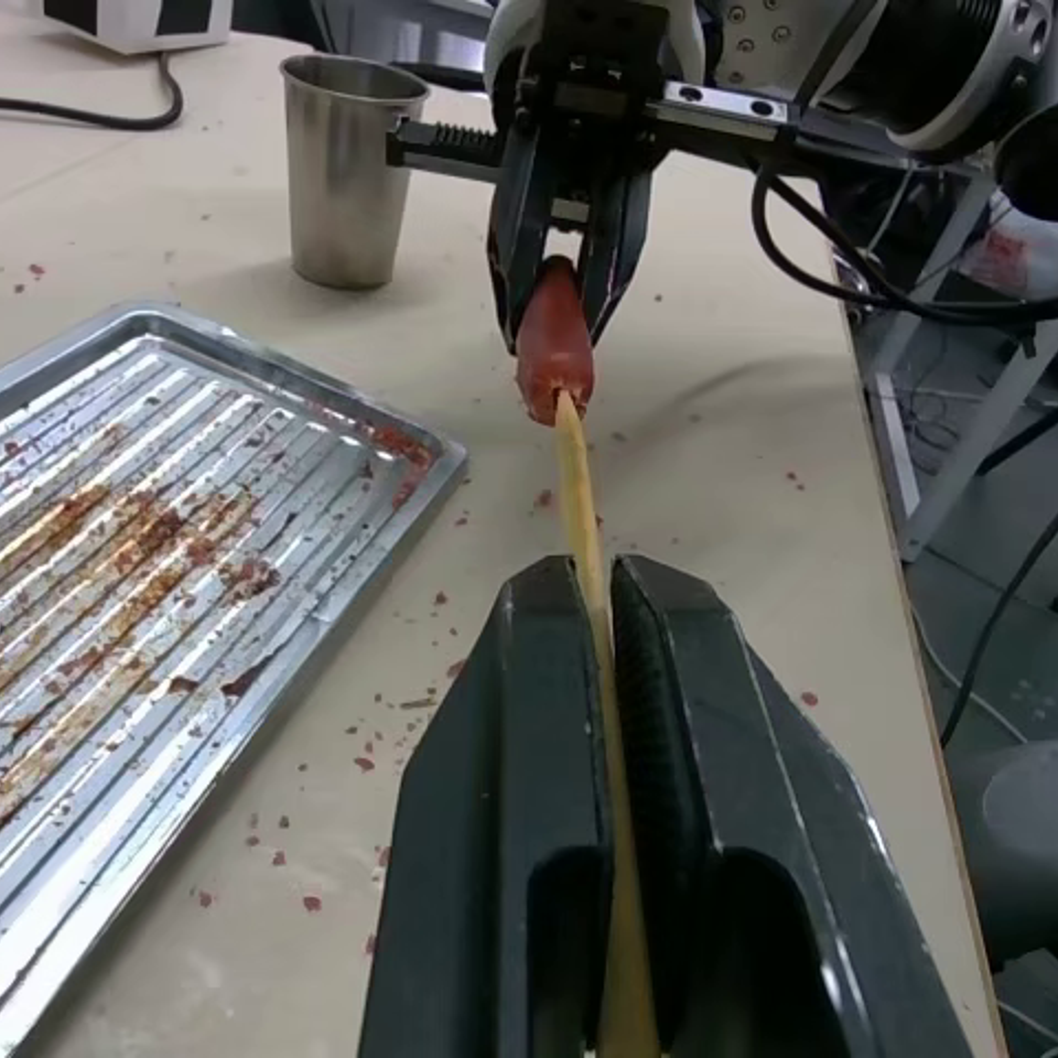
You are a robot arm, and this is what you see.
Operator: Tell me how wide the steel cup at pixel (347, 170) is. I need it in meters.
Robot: The steel cup at pixel (347, 170): about 0.052m.
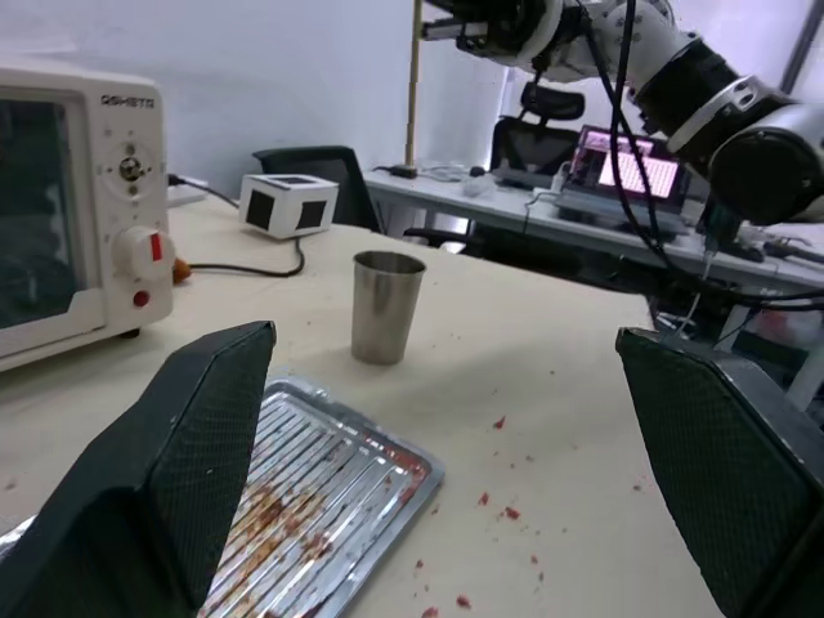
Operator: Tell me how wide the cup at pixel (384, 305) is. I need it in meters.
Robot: The cup at pixel (384, 305): about 0.051m.
